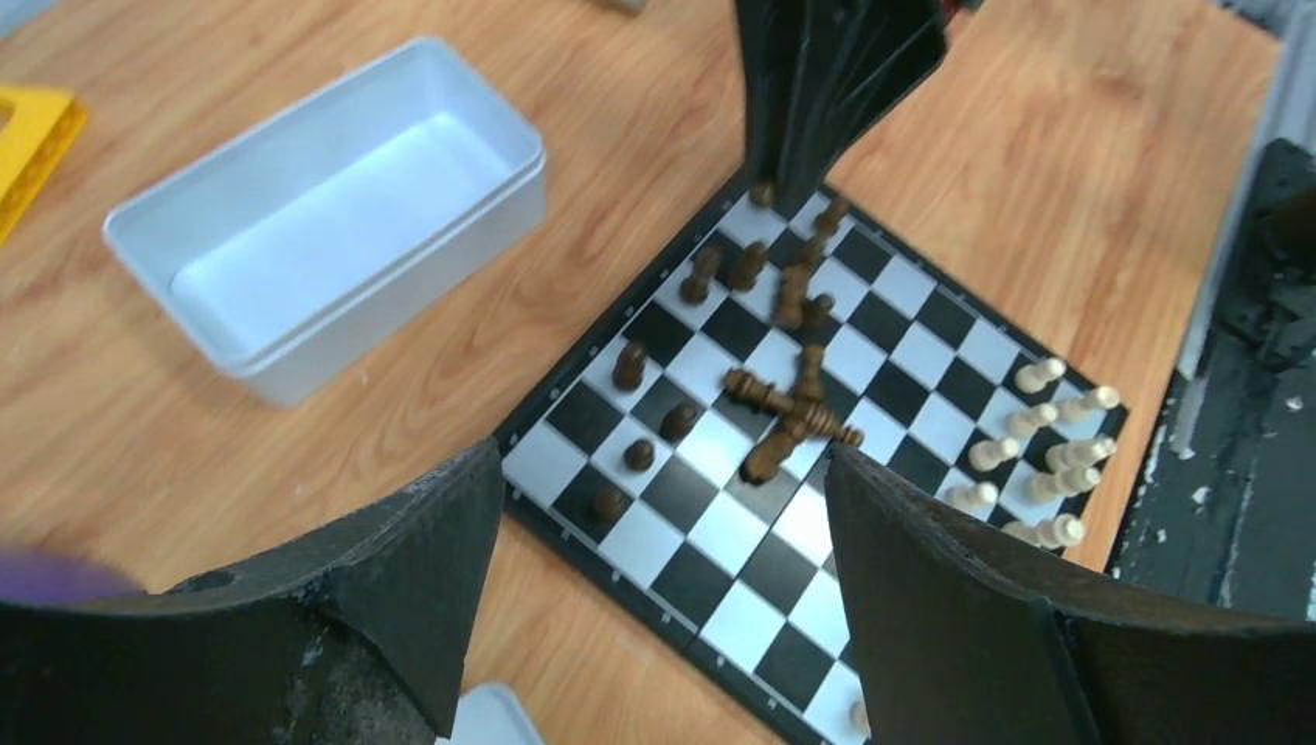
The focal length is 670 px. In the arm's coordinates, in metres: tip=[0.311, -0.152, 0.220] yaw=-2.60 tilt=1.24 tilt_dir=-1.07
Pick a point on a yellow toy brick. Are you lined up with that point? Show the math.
Yellow toy brick: pixel (42, 112)
Going straight down, the gripper lands at: (616, 549)
Gap right in the picture ≈ -0.314 m
Gap up in the picture ≈ 0.219 m
Picture right, in the arm's axes = (cos(yaw), sin(yaw)) = (cos(-2.60), sin(-2.60)) = (-0.857, -0.516)
Picture up, in the arm's axes = (-sin(yaw), cos(yaw)) = (0.516, -0.857)
Move = gap right × picture right + gap up × picture up = -0.314 × (-0.857, -0.516) + 0.219 × (0.516, -0.857) = (0.382, -0.026) m
Target = tip + move = (0.311, -0.152) + (0.382, -0.026) = (0.693, -0.178) m
Distance to move = √(0.382² + (-0.026)²) = 0.383 m
Lined up (within 0.02 m)? 0.383 ≥ 0.02, so no
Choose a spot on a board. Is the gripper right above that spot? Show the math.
Board: pixel (709, 557)
Going straight down, the gripper lands at: (616, 549)
Gap right in the picture ≈ 0.048 m
Gap up in the picture ≈ -0.003 m
Picture right, in the arm's axes = (cos(yaw), sin(yaw)) = (cos(-2.60), sin(-2.60)) = (-0.857, -0.516)
Picture up, in the arm's axes = (-sin(yaw), cos(yaw)) = (0.516, -0.857)
Move = gap right × picture right + gap up × picture up = 0.048 × (-0.857, -0.516) + (-0.003) × (0.516, -0.857) = (-0.043, -0.022) m
Target = tip + move = (0.311, -0.152) + (-0.043, -0.022) = (0.268, -0.174) m
Distance to move = √((-0.043)² + (-0.022)²) = 0.048 m
Lined up (within 0.02 m)? 0.048 ≥ 0.02, so no
